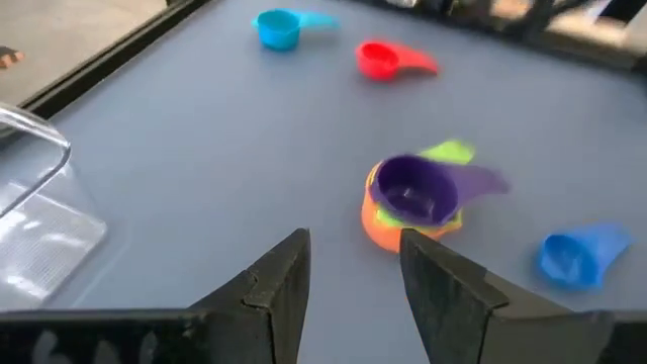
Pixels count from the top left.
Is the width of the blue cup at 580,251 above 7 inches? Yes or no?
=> No
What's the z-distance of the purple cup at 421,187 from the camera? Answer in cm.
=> 32.2 centimeters
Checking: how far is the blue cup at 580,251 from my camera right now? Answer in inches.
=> 12.4 inches
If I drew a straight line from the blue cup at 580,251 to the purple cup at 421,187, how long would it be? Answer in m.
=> 0.167 meters
